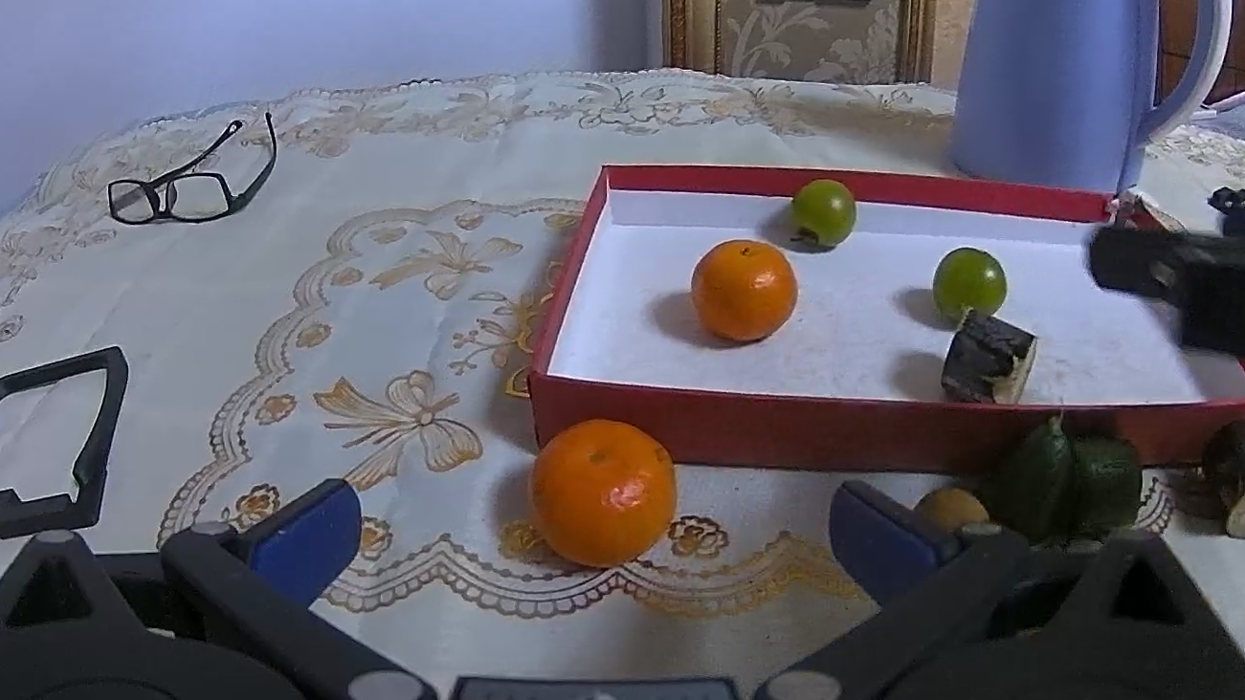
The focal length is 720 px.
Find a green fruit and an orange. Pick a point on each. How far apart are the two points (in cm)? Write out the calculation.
Green fruit: at (826, 206), depth ≈ 34.3 cm
Orange: at (603, 482), depth ≈ 19.3 cm
Offset in the image plane ≈ 15.2 cm
Depth offset = 34.3 - 19.3 = 15.0 cm
Distance = √(offset in the image plane² + depth offset²) = √(15.2² + 15.0²) = 21.4 cm
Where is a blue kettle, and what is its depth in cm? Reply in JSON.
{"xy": [1059, 67], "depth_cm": 36.7}
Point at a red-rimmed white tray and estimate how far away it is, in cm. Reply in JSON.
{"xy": [1107, 357], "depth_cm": 26.8}
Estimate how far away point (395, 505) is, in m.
0.22
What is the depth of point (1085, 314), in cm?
29.7
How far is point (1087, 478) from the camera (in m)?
0.18
